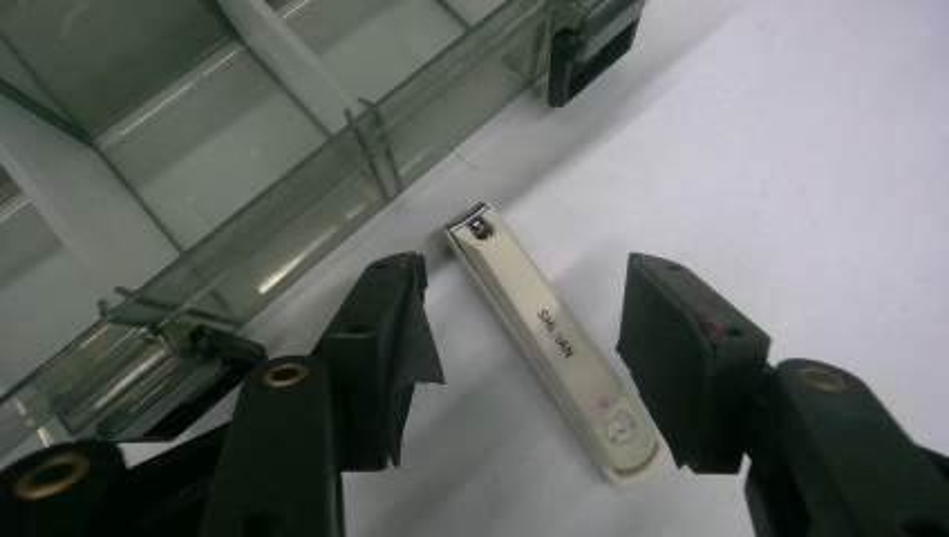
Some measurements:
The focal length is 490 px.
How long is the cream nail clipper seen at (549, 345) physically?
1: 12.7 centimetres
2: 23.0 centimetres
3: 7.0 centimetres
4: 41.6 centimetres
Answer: 3
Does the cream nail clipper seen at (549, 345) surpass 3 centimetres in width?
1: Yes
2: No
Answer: 2
